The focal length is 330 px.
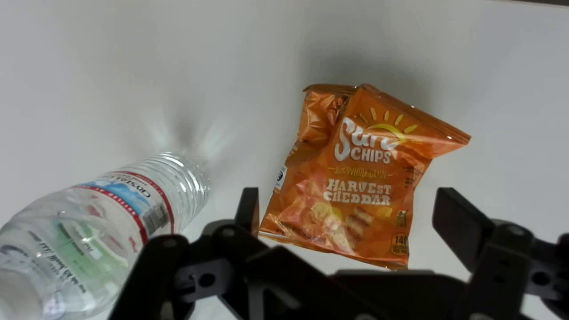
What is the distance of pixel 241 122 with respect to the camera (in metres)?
0.291

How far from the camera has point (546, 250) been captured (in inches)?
4.41

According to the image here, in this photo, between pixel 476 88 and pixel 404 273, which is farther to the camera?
pixel 476 88

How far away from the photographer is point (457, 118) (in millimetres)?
281

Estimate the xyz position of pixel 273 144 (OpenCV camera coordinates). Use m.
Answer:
(-0.012, -0.016, 0.294)

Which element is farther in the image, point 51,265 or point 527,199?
point 527,199

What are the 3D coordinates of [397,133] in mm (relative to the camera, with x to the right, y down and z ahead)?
(83, -22, 246)

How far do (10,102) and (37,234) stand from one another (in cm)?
23.4

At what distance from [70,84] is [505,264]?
0.338 metres

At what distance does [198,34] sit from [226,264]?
22.7cm

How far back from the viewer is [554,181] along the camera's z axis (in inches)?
11.32

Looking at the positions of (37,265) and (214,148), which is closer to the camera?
(37,265)

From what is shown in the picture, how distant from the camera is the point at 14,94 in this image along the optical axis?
296 mm

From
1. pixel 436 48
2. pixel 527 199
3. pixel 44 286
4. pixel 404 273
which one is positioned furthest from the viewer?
pixel 527 199

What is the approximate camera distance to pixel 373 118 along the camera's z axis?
0.249m

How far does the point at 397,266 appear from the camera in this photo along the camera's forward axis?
27.6cm

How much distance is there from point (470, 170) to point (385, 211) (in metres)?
0.090

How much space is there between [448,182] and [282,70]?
0.585 feet

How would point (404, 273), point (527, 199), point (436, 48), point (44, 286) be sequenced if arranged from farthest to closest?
point (527, 199), point (436, 48), point (44, 286), point (404, 273)

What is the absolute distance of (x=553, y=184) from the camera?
0.288 metres

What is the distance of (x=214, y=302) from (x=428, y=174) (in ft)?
0.794

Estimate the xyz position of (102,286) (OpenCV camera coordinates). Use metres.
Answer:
(-0.085, 0.058, 0.150)

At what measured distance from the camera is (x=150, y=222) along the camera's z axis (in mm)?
181
